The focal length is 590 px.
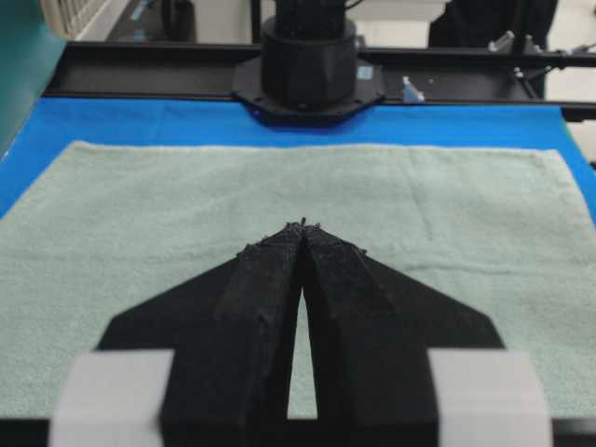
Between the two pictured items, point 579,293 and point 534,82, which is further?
point 534,82

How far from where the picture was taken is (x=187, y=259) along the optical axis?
0.459m

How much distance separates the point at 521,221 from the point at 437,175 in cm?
9.3

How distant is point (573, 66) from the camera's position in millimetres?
749

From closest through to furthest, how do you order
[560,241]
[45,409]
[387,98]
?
[45,409] < [560,241] < [387,98]

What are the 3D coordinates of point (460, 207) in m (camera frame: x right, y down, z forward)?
(0.158, -0.011, 0.540)

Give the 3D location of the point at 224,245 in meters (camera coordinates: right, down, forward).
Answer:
(-0.050, 0.021, 0.475)

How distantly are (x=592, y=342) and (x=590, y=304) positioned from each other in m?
0.013

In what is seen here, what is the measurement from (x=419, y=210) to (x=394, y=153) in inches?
4.21

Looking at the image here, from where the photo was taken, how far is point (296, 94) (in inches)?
26.29

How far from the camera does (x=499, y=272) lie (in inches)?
4.73

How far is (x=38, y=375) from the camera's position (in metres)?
0.089

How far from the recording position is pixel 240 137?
0.653 m

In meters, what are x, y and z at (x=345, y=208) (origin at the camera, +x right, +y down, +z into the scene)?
(0.050, -0.010, 0.516)

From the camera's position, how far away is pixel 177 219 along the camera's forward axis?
0.518m

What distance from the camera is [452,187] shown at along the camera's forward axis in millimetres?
565

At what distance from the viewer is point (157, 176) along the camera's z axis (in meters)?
0.581

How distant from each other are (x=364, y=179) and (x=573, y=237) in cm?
19.1

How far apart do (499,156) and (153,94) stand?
40.1cm

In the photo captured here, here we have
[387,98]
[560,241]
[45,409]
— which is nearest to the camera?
[45,409]

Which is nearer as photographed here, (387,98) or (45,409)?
(45,409)

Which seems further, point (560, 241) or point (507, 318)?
point (560, 241)

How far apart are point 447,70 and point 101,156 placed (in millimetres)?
450
